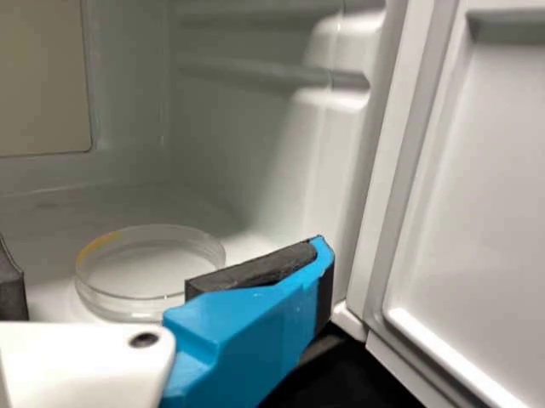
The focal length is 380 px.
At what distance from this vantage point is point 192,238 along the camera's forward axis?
12.50 inches

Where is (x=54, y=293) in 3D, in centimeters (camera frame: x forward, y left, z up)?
(24.3, 13.6, -5.9)

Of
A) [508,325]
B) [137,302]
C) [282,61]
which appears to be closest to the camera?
[508,325]

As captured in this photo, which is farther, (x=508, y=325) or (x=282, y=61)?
(x=282, y=61)

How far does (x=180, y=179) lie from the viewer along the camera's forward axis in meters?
0.43

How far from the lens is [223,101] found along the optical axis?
345 millimetres

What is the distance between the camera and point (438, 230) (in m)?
0.20

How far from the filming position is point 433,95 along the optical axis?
19.4 centimetres

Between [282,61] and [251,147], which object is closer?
[282,61]

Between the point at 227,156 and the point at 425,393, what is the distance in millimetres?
238

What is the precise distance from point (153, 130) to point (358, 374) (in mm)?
318

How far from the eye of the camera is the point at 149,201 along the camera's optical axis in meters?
0.39

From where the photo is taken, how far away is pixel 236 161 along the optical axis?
1.126 feet

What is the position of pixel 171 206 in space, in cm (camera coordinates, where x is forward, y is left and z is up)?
(38.0, 9.7, -0.6)

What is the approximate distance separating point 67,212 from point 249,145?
0.18 m

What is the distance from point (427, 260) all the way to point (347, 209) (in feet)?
0.19

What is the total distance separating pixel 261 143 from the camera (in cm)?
30.7

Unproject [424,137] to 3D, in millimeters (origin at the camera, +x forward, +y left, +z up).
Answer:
(200, -81, 33)

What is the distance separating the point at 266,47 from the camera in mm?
284

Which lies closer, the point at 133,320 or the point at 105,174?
the point at 133,320

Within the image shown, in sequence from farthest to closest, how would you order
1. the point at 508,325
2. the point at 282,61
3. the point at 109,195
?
the point at 109,195 → the point at 282,61 → the point at 508,325

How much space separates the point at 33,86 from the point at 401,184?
33.0 centimetres

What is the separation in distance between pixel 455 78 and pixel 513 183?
56mm
